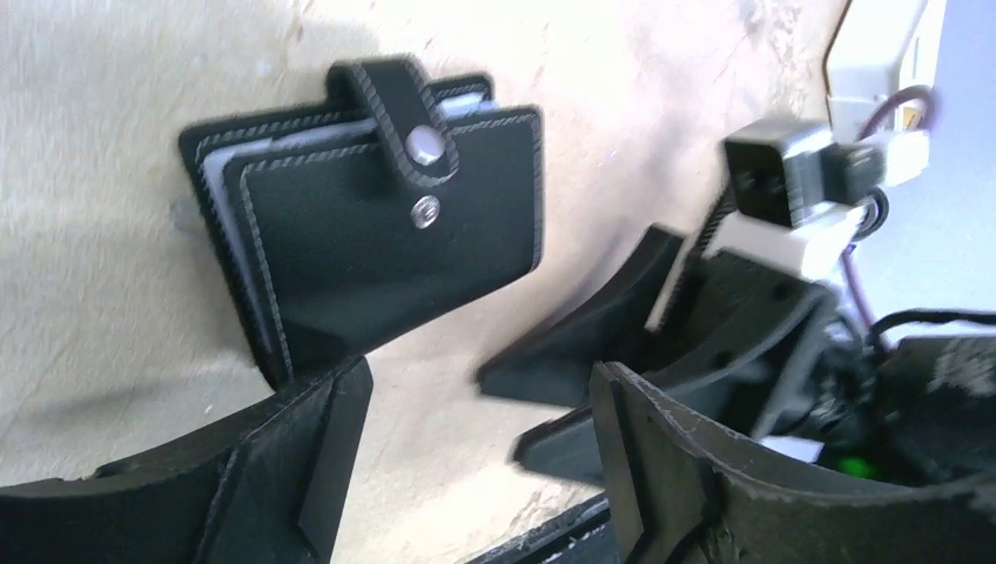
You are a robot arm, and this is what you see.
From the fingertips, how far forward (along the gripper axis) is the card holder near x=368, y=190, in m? approx. 0.031m
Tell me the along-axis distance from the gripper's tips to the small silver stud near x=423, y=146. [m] approx. 0.033m
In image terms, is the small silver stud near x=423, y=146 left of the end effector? yes
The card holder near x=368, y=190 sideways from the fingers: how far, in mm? left: 30mm
